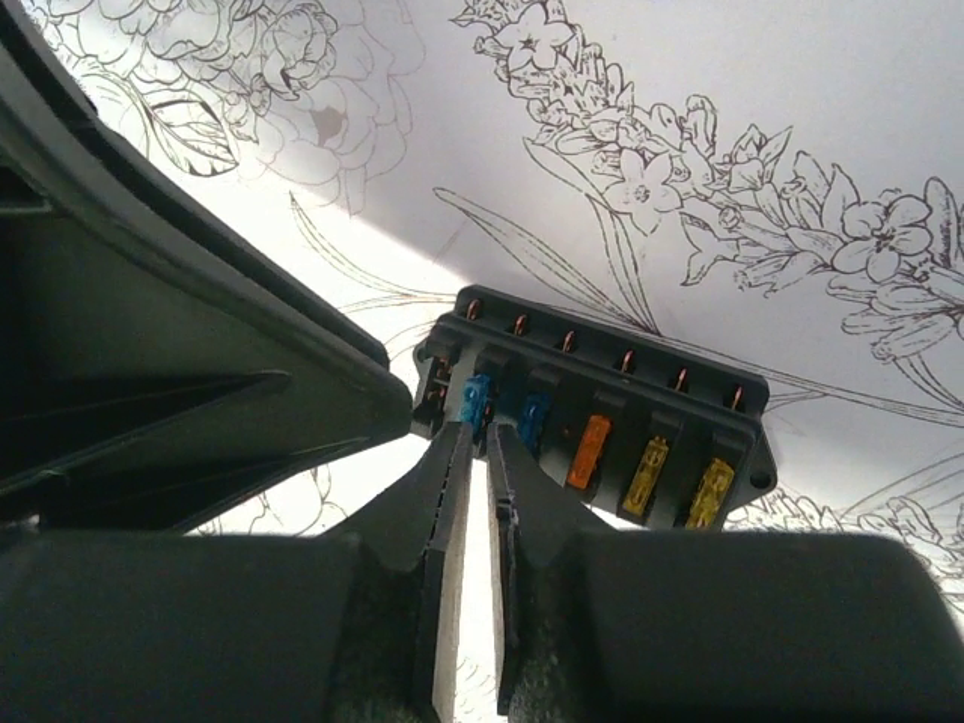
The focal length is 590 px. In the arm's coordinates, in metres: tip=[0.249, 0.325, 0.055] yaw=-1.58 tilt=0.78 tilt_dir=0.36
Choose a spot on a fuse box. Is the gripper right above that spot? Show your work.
Fuse box: at (648, 428)
Spot straight below the gripper: (480, 425)
Error right in the picture ≈ 0.043 m
Error up in the picture ≈ 0.002 m
Picture right, in the arm's axes = (cos(yaw), sin(yaw)) = (cos(-1.58), sin(-1.58)) = (-0.009, -1.000)
Picture up, in the arm's axes = (-sin(yaw), cos(yaw)) = (1.000, -0.009)
Move = error right * picture right + error up * picture up = 0.043 * (-0.009, -1.000) + 0.002 * (1.000, -0.009) = (0.002, -0.043) m
New position = tip + move = (0.249, 0.325) + (0.002, -0.043) = (0.251, 0.282) m
Distance to move = sqrt(0.002^2 + (-0.043)^2) = 0.043 m
Lined up (within 0.02 m)? 0.043 >= 0.02, so no
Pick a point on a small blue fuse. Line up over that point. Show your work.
Small blue fuse: at (536, 402)
Spot straight below the gripper: (480, 425)
Error right in the picture ≈ 0.015 m
Error up in the picture ≈ 0.007 m
Picture right, in the arm's axes = (cos(yaw), sin(yaw)) = (cos(-1.58), sin(-1.58)) = (-0.009, -1.000)
Picture up, in the arm's axes = (-sin(yaw), cos(yaw)) = (1.000, -0.009)
Move = error right * picture right + error up * picture up = 0.015 * (-0.009, -1.000) + 0.007 * (1.000, -0.009) = (0.007, -0.015) m
New position = tip + move = (0.249, 0.325) + (0.007, -0.015) = (0.256, 0.310) m
Distance to move = sqrt(0.007^2 + (-0.015)^2) = 0.017 m
Lined up to begin with (within 0.02 m)? 0.017 < 0.02, so yes
